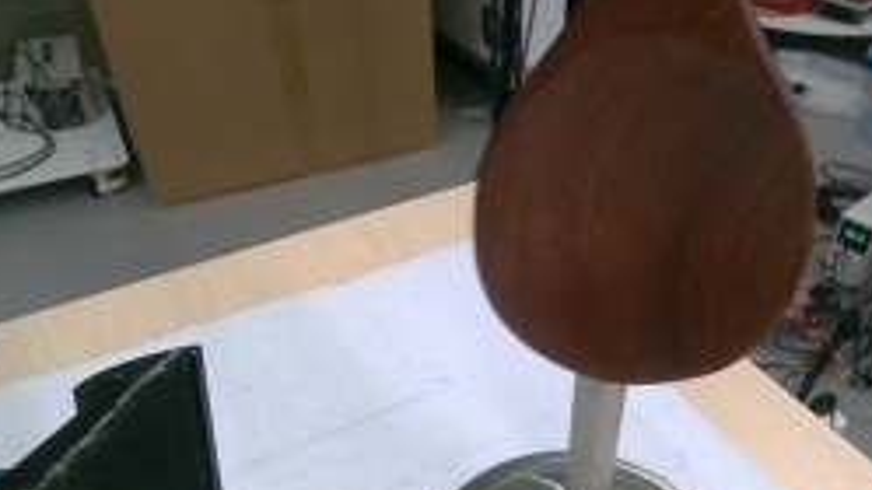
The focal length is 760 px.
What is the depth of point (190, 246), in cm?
170.4
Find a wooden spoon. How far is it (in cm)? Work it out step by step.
Pixel: (646, 180)
Endpoints: (485, 155), (807, 155)
Apparent size = 807 - 485 = 322 px
Real size ≈ 6.5 cm
Depth = focal length * real size / apparent size = 760 * 6.5 / 322 = 15.3 cm
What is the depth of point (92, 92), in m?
2.026
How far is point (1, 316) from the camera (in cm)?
151.3
